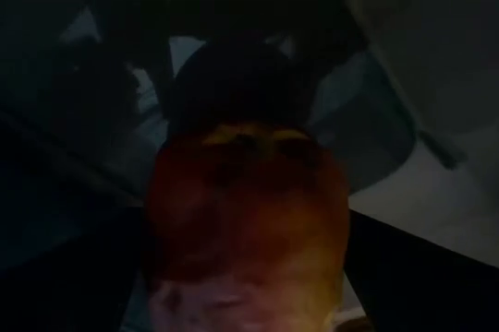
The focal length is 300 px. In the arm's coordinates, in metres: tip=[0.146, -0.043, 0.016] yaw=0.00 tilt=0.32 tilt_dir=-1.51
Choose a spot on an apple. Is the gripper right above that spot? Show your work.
Apple: pixel (247, 230)
Spot straight below the gripper: (237, 163)
Offset right in the picture ≈ -0.003 m
Offset up in the picture ≈ 0.025 m, ignoring height (the point only appears below the landing spot because of the viewpoint)
Picture right, in the arm's axes = (cos(yaw), sin(yaw)) = (cos(0.00), sin(0.00)) = (1.000, 0.000)
Picture up, in the arm's axes = (-sin(yaw), cos(yaw)) = (0.000, 1.000)
Move = offset right × picture right + offset up × picture up = -0.003 × (1.000, 0.000) + 0.025 × (0.000, 1.000) = (-0.003, 0.025) m
New position = tip + move = (0.146, -0.043) + (-0.003, 0.025) = (0.143, -0.018) m
Length of the move = √((-0.003)² + 0.025²) = 0.025 m
Lined up (within 0.02 m)? 0.025 ≥ 0.02, so no
